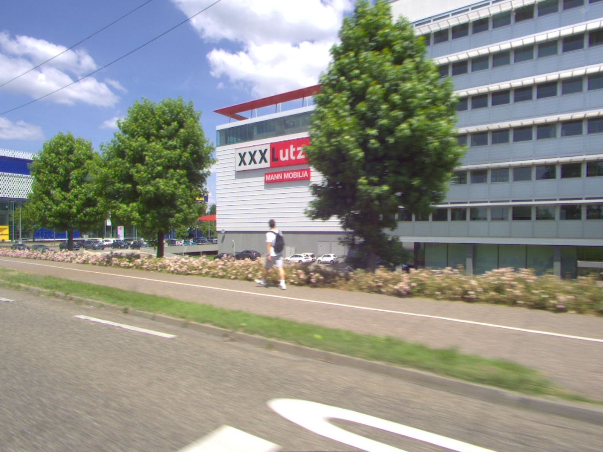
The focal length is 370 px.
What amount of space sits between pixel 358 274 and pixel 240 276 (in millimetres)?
4306

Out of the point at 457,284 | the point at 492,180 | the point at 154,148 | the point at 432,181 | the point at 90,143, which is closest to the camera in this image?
the point at 457,284

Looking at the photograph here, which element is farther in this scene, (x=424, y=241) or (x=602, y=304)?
(x=424, y=241)

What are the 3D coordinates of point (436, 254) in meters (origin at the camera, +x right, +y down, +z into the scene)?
(14.35, 2.86, 38.44)

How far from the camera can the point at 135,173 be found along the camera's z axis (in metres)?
15.9

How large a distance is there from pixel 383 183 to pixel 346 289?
8.97ft

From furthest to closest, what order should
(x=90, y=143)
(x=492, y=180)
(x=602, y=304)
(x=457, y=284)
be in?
(x=492, y=180), (x=90, y=143), (x=457, y=284), (x=602, y=304)

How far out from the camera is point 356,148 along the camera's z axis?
27.4ft

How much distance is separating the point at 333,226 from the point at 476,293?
5559 centimetres

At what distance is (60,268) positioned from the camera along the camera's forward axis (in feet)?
53.8

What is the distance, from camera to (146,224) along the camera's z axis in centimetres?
1669

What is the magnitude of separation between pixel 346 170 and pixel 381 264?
324 centimetres

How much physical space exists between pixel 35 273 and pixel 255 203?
195 feet

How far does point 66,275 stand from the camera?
43.8 feet

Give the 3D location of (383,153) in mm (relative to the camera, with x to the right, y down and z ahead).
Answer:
(1954, -1636, 8676)

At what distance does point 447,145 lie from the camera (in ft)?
28.4

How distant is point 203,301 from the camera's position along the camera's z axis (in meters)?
8.05

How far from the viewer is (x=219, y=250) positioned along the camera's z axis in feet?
260

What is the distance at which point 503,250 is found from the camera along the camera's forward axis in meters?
34.7

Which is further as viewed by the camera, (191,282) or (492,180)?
(492,180)

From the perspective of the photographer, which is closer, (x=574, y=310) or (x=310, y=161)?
(x=574, y=310)

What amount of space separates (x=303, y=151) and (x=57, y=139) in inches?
878

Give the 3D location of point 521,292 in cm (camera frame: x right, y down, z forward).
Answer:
(414, 121, 677)
